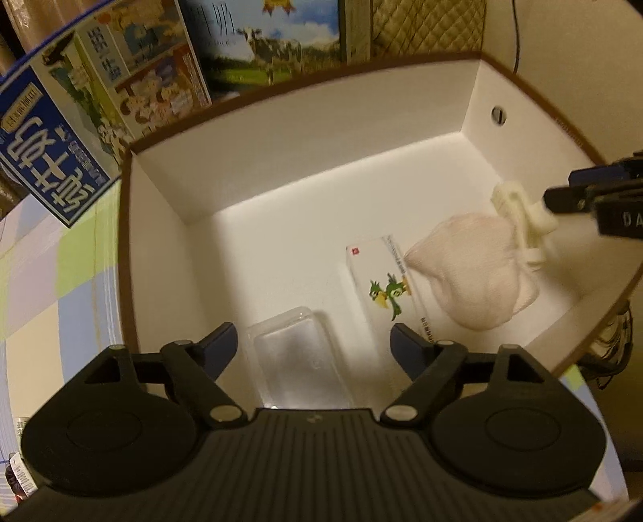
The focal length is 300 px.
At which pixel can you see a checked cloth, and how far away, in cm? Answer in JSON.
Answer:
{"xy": [60, 281], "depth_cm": 27.2}

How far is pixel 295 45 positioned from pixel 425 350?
346mm

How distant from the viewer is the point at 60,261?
287 mm

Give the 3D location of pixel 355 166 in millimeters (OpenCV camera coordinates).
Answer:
(43, -92, 300)

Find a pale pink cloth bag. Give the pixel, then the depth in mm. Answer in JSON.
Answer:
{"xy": [466, 273], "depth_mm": 188}

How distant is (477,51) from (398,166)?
0.518 ft

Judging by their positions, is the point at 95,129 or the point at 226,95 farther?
the point at 226,95

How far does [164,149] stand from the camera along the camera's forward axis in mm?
202

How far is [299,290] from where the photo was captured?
0.246 m

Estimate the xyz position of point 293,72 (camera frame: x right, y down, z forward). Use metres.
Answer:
(-0.026, -0.232, 0.329)

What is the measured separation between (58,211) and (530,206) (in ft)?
1.775

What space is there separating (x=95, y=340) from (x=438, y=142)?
43.1 cm

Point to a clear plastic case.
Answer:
(297, 361)

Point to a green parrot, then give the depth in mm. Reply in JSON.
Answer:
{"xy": [385, 288], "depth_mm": 212}

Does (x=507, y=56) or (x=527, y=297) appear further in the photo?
(x=507, y=56)

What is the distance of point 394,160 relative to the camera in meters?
0.301

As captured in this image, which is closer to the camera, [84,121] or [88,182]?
[84,121]

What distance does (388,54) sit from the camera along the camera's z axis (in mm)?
444

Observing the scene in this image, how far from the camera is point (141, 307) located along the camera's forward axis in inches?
5.50

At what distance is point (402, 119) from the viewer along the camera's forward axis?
27.1 centimetres

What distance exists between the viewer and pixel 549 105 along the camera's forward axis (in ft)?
0.580
